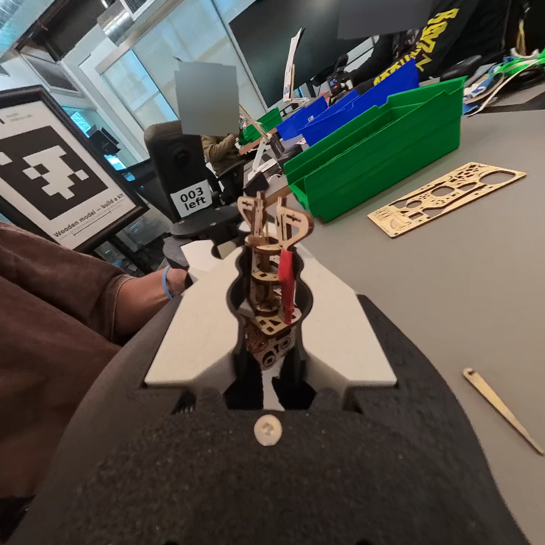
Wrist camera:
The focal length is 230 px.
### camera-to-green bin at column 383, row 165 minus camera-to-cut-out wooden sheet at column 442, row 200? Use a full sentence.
With the cut-out wooden sheet at column 442, row 200 set to zero depth, the green bin at column 383, row 165 sits at 79 millimeters.

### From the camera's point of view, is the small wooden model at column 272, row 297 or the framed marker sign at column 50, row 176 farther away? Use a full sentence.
In terms of distance to the camera, between the framed marker sign at column 50, row 176 and the small wooden model at column 272, row 297 the larger belongs to the framed marker sign.

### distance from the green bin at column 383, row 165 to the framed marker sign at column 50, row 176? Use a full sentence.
Taking depth into account, the green bin at column 383, row 165 and the framed marker sign at column 50, row 176 are 673 millimeters apart.

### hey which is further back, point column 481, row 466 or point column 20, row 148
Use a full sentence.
Comparing how far point column 481, row 466 and point column 20, row 148 are from the camera, the farther is point column 20, row 148.

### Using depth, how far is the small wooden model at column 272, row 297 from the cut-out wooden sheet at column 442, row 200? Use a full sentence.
As the crow flies, the small wooden model at column 272, row 297 to the cut-out wooden sheet at column 442, row 200 is 320 millimeters.

